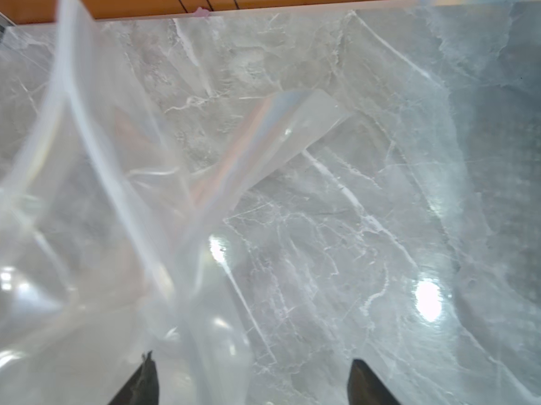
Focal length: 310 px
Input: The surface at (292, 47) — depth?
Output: Around 0.33 m
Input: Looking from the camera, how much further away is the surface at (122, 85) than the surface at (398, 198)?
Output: Around 0.10 m
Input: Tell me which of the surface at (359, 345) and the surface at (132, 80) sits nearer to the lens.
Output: The surface at (359, 345)
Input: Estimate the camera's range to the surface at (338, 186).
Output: Around 0.28 m
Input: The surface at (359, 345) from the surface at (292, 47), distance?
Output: Around 0.27 m
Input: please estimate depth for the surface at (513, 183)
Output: Around 0.25 m
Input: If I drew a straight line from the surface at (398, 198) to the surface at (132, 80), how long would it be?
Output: Around 0.32 m
